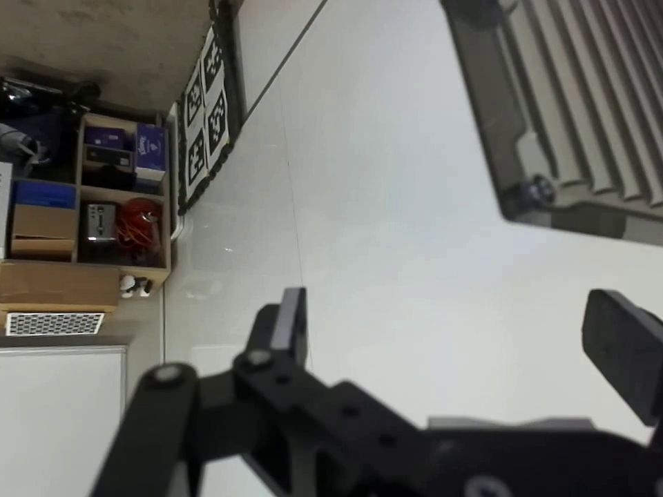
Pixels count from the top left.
Depth reading at point (251, 352) (m)? Reply in plain English. -> It's roughly 0.12 m from the lens.
4 m — is point (222, 78) closer than that to the camera? -> yes
How far does the camera sit from point (143, 419) (m)? Reply in plain English. -> Close to 0.10 m.
Say whether point (53, 79) is located less than 1.7 m from the camera that shot this. -> no
Tell me if point (1, 34) is nearer to the camera than 4 m. -> yes
In this picture, how far from the camera is point (108, 130) (m)? Reply in plain English. -> The camera is 2.53 m from point (108, 130).
dist point (143, 419) to point (108, 130) (m)? Reply in plain English. -> Estimated: 2.73 m.
